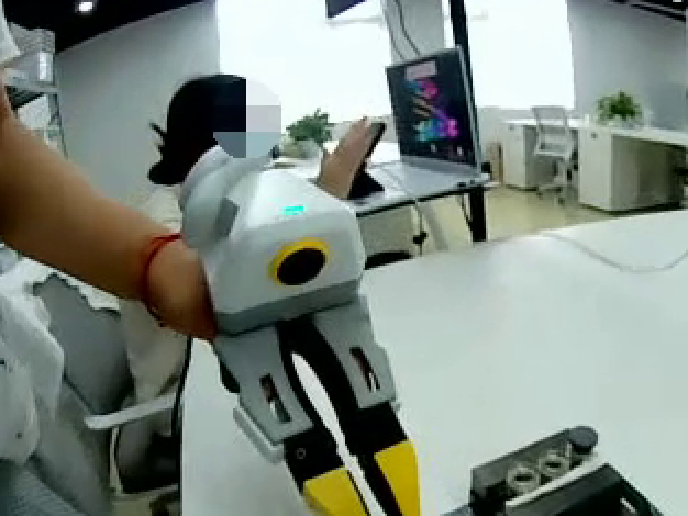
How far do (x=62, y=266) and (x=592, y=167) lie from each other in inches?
156.15

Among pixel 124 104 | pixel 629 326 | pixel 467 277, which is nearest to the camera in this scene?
pixel 629 326

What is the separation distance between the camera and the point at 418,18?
419.4 cm

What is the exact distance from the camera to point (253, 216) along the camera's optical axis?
200 millimetres

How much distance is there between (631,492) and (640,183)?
397.4 cm

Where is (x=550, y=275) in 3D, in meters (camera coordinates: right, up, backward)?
(0.298, -0.018, -0.634)

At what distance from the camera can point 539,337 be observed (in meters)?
0.481

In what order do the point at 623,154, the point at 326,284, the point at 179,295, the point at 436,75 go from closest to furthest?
the point at 326,284
the point at 179,295
the point at 436,75
the point at 623,154

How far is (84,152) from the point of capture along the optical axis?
380.6 centimetres

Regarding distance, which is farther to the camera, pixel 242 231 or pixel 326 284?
pixel 326 284

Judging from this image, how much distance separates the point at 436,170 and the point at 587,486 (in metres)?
0.799

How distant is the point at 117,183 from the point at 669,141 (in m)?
4.575

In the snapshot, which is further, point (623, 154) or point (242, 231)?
point (623, 154)

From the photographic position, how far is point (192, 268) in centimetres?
26.0

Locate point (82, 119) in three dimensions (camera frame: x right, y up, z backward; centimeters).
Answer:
(-243.8, 140.4, -373.6)

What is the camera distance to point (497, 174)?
4720 mm

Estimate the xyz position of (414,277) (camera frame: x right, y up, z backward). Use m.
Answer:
(0.106, -0.030, -0.701)

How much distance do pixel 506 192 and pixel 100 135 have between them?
155.68 inches

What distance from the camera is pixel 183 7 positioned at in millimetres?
3748

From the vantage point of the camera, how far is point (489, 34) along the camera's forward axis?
4.274m

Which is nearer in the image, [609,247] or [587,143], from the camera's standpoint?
[609,247]

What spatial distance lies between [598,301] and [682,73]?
20.114 feet

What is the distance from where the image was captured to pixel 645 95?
14.895ft
